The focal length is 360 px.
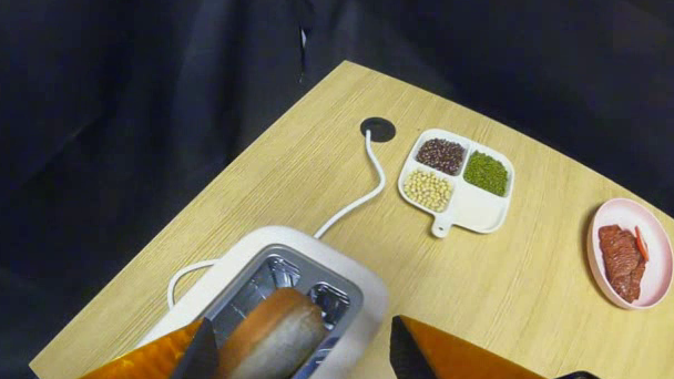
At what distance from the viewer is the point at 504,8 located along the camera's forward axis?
1.731ft

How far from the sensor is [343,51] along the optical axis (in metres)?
0.887

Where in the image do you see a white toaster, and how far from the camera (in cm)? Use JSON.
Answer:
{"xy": [349, 295], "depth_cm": 23.0}

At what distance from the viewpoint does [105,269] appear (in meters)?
0.758

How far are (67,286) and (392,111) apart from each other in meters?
0.852

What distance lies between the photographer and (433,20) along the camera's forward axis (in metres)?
0.656

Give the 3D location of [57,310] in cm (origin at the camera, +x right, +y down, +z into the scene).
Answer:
(-67.9, 35.7, 65.3)

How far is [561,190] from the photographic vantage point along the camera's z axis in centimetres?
50.0

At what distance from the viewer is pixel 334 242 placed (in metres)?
0.433

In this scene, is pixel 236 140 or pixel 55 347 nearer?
pixel 55 347

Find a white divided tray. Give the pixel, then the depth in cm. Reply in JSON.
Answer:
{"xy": [476, 207], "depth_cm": 45.4}

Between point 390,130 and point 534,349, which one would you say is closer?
point 534,349

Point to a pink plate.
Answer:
[657, 253]

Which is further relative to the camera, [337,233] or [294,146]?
[294,146]

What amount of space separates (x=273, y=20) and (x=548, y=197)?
28.49 inches

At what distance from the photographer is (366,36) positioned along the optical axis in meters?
0.815

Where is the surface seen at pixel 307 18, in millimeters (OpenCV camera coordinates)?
(-64, -482, 800)

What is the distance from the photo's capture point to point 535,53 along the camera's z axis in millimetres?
552

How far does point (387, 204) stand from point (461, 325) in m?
0.200

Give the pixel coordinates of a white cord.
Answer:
(381, 184)

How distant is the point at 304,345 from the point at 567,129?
2.228 feet
